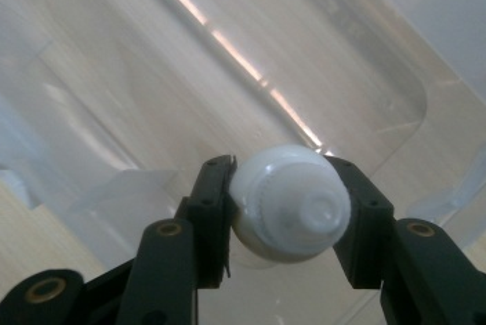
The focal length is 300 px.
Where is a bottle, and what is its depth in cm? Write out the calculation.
Position in the image: (287, 190)
Opposite edges: (236, 235), (336, 174)
Span in the image = √((336 − 236)² + (235 − 174)²) = 117 px
Physical span ≈ 3.1 cm
Distance = focal length × physical span ÷ span in the image = 300 × 3.1 ÷ 117 = 7.9 cm
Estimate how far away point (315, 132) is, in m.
0.20
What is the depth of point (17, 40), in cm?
20.0
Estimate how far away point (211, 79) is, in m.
0.20
